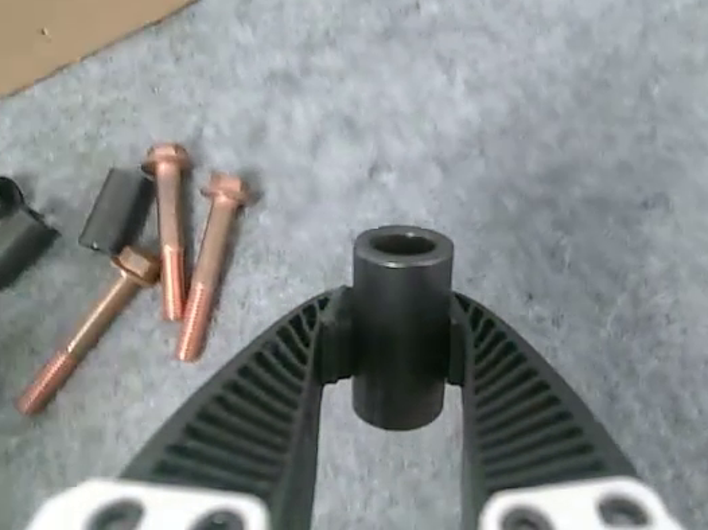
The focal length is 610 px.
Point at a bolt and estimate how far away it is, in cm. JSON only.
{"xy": [139, 268], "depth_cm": 24.1}
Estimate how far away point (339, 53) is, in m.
0.28
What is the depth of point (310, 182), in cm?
25.9
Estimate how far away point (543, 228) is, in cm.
23.8
